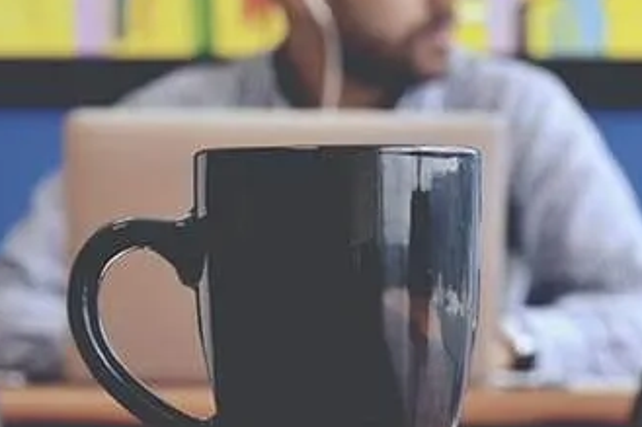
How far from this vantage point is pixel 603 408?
1.90 m

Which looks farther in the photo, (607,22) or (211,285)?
(607,22)

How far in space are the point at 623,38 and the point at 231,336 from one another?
8.63ft

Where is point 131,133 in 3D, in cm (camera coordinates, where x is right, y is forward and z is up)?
(-17, 190, 7)

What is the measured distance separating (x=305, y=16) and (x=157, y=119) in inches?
49.7

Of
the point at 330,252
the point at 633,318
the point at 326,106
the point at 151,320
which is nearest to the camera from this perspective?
the point at 330,252

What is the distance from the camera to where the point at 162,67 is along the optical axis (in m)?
3.19

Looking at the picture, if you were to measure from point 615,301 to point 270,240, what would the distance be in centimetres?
201

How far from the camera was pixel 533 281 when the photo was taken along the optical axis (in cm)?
283

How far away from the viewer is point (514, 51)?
10.4 feet

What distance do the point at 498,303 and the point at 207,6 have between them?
1.25 meters

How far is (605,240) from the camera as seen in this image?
2.77 m

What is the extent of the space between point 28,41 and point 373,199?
267cm

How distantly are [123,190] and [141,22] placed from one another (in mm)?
1309

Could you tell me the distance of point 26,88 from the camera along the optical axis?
10.5 ft

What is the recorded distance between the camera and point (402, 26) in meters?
3.12

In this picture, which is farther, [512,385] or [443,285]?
[512,385]

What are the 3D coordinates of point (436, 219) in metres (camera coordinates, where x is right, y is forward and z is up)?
(0.03, 0.59, 0.00)

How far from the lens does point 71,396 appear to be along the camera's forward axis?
1966mm

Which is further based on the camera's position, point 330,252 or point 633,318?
point 633,318

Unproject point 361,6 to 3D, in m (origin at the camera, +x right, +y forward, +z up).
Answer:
(0.06, 3.13, 0.31)

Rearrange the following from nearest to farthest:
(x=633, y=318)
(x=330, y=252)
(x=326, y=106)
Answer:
(x=330, y=252) < (x=633, y=318) < (x=326, y=106)

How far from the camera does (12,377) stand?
2.32 meters
